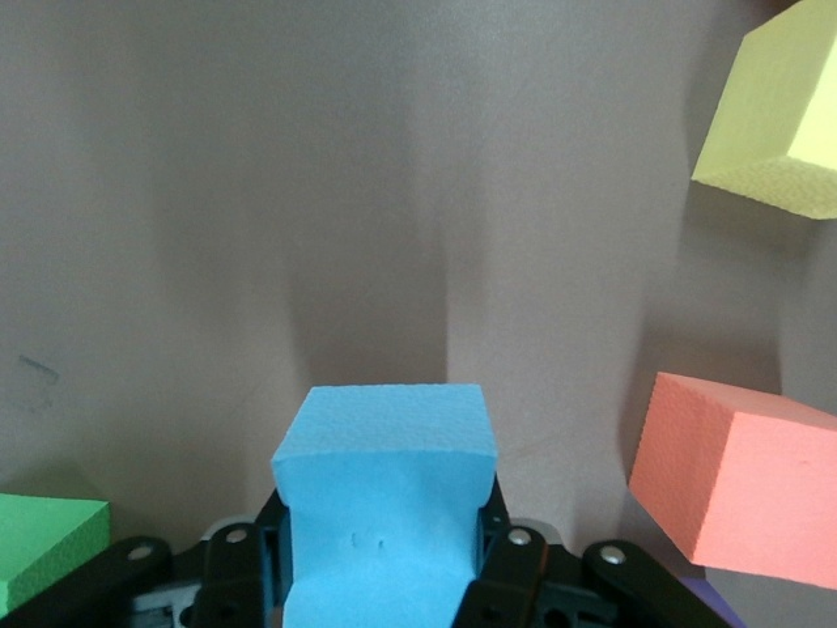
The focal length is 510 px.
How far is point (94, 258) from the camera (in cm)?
22.9
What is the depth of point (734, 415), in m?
0.18
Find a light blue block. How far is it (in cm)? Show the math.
Location: (385, 467)
Endpoints: (288, 506), (481, 506)
Span in pixels = 481 - 288 = 193 px
Real span ≈ 5.0 cm
Depth = focal length × real span / span in pixels = 510 × 5.0 / 193 = 13.2 cm
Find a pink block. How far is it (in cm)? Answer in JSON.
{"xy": [734, 474], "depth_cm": 18.0}
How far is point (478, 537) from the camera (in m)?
0.13
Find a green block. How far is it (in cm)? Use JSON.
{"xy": [50, 535], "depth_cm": 21.6}
